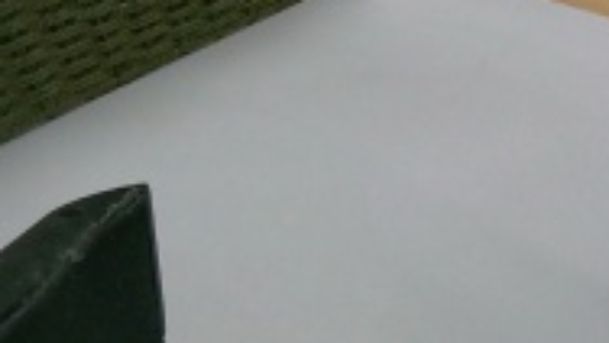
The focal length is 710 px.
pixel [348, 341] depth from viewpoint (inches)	11.0
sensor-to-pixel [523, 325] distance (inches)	10.6
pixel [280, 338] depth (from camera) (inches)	11.4
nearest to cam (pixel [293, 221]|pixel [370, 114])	pixel [293, 221]
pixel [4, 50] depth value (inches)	16.8
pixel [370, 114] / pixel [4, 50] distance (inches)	8.3
